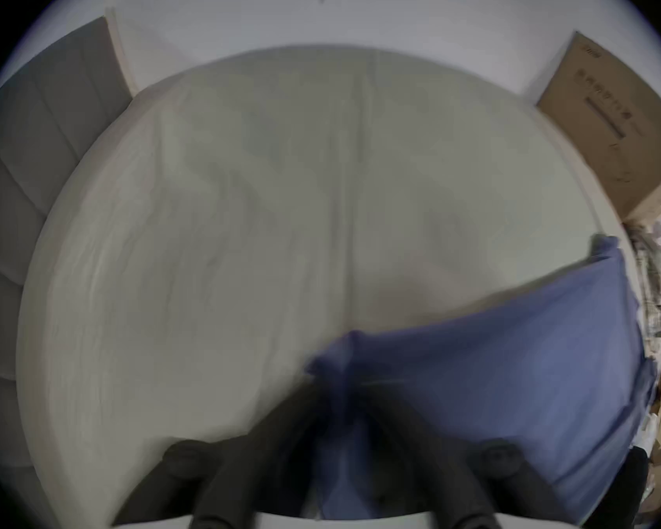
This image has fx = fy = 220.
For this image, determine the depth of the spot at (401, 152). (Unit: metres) 0.200
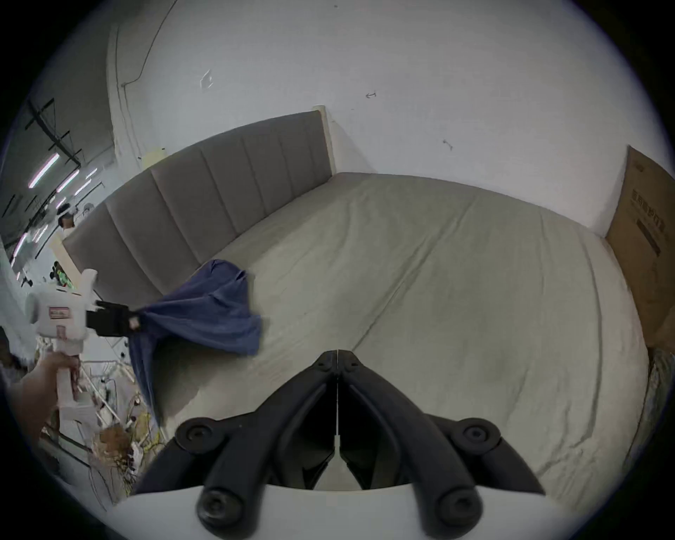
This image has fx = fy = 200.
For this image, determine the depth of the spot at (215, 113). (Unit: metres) 1.093
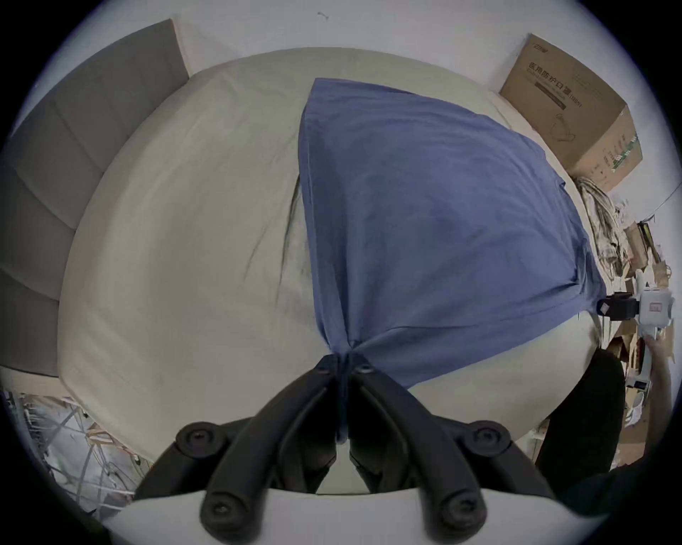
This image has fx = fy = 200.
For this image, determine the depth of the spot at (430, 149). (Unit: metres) 0.217
